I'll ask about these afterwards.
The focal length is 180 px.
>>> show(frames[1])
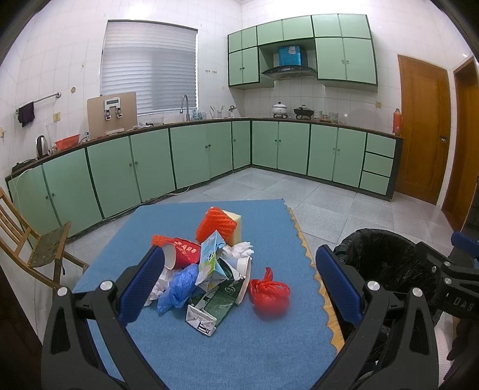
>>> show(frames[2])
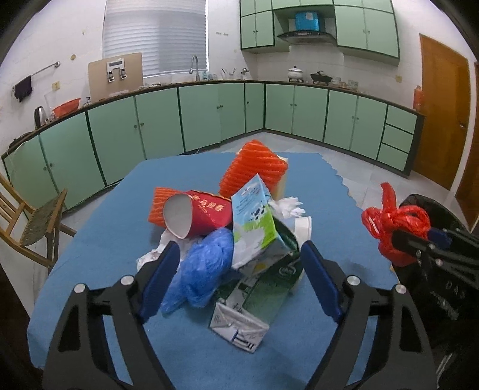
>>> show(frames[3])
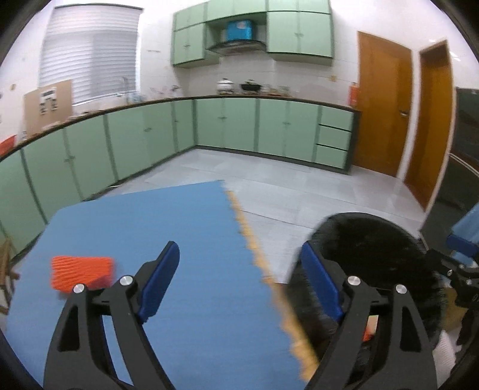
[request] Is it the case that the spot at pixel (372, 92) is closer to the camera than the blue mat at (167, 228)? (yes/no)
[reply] No.
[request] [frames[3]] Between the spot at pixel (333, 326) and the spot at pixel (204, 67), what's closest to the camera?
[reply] spot at pixel (333, 326)
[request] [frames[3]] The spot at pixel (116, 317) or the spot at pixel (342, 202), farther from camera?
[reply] spot at pixel (342, 202)
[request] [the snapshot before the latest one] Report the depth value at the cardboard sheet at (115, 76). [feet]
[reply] 3.6
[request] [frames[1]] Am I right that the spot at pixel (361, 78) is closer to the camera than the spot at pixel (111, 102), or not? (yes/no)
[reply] No.
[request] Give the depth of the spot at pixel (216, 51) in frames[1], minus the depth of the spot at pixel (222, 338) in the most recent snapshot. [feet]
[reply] 7.1
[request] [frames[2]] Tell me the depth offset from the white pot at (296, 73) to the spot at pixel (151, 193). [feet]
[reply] -5.6
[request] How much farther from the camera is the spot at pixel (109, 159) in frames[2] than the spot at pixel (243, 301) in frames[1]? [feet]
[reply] 3.1
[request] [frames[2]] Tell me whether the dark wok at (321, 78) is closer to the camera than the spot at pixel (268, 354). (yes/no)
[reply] No.
